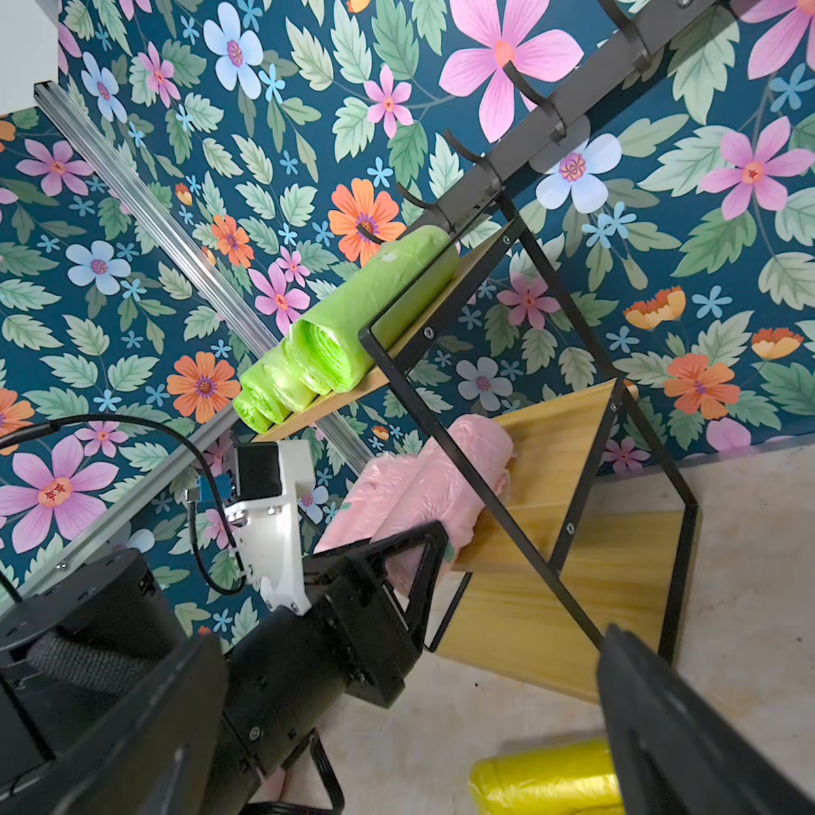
Pushing the pink roll seen at (x=388, y=471) to the yellow roll seen at (x=560, y=779) moves it, in depth from the camera, closer
For it to be horizontally centred in the picture, the yellow roll seen at (x=560, y=779) would have to travel to the left.
Direction to move the gripper sideways, toward the pink roll seen at (x=388, y=471): left.
best vertical move in the frame to get closer to the yellow roll seen at (x=560, y=779): down
